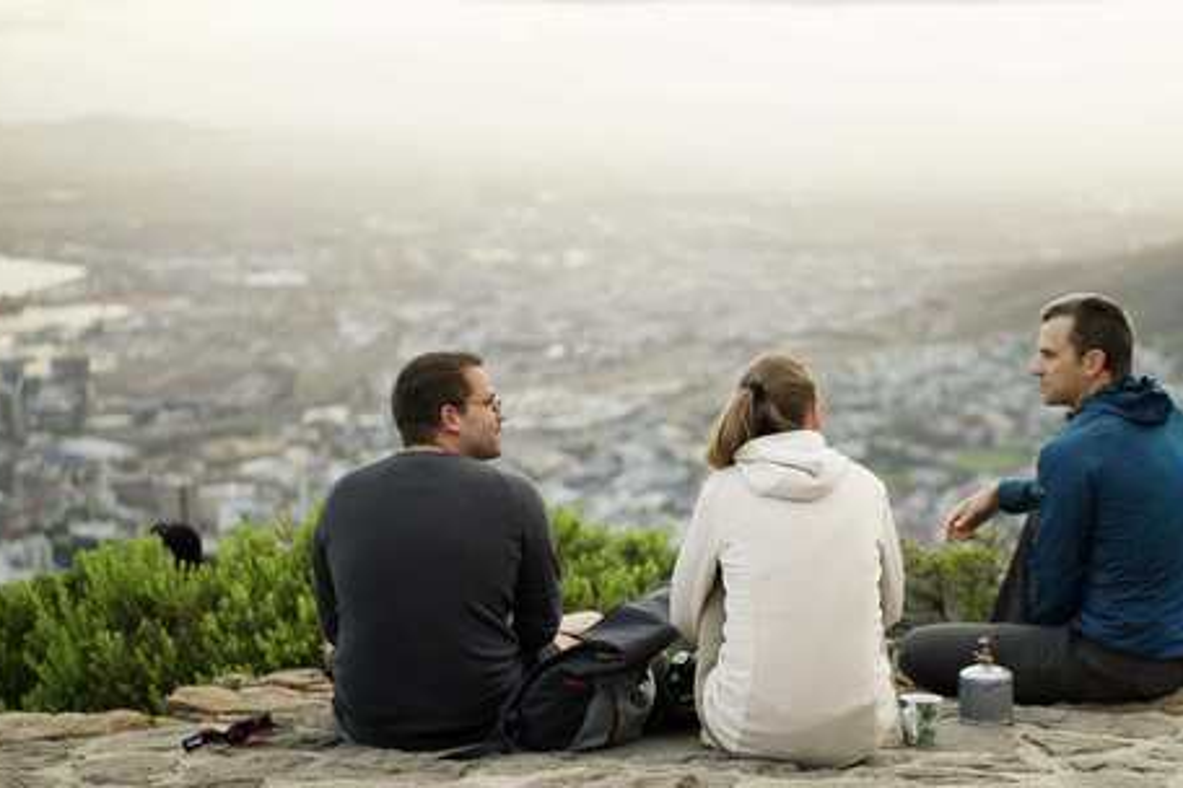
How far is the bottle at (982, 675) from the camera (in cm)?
626.6
